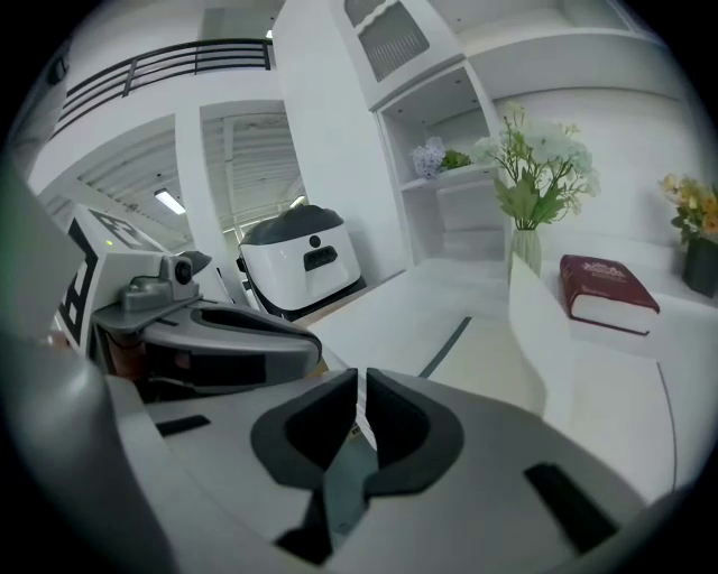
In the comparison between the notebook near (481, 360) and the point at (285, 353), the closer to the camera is the point at (285, 353).
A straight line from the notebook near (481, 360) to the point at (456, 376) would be four centimetres long.
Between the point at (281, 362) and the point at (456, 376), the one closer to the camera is the point at (281, 362).
